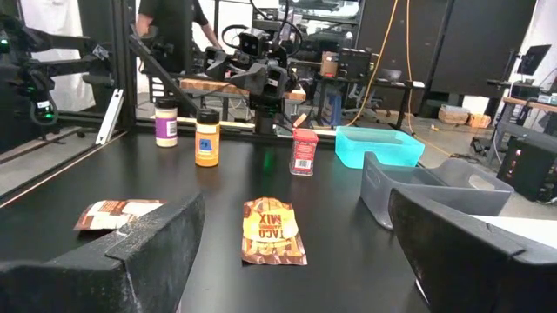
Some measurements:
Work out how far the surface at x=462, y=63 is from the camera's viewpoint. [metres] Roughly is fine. Roughly 4.4 m
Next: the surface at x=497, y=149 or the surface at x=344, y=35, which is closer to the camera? The surface at x=497, y=149
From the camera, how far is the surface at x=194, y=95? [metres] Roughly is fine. Roughly 1.8 m
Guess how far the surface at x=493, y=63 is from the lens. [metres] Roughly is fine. Roughly 4.4 m
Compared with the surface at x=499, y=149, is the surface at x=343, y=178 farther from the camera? No
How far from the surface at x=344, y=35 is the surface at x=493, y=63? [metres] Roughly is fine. Roughly 2.4 m
